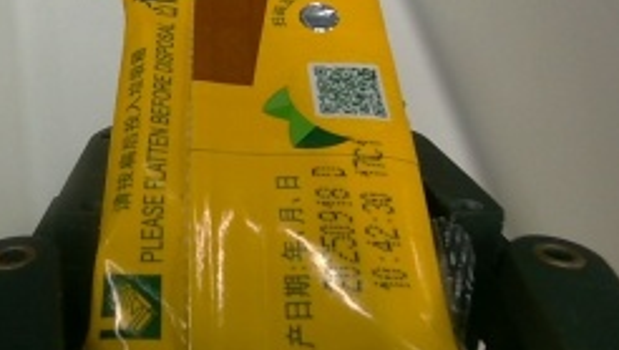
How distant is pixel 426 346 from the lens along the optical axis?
0.07 m

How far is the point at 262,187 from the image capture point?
75 mm

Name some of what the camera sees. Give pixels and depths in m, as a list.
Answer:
- yellow drink box [262, 225]: 0.072 m

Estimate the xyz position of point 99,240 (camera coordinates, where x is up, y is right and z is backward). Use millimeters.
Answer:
(-9, -29, -71)

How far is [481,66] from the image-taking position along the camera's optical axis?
0.707 feet

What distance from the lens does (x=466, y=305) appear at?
7.9 cm

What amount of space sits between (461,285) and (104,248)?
0.05m

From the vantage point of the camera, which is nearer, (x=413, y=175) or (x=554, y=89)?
(x=413, y=175)

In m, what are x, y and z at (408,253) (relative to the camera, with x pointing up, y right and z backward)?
(-0.010, 0.012, -0.074)

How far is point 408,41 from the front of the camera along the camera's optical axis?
9.29 inches

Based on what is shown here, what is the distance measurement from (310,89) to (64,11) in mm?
194

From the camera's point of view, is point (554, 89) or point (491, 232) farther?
point (554, 89)

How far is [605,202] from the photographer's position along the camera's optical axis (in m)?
0.17

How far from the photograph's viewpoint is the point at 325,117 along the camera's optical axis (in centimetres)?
8.1

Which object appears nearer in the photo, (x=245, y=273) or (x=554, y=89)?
(x=245, y=273)

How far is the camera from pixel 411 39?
0.24 metres

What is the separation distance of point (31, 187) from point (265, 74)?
0.16 meters
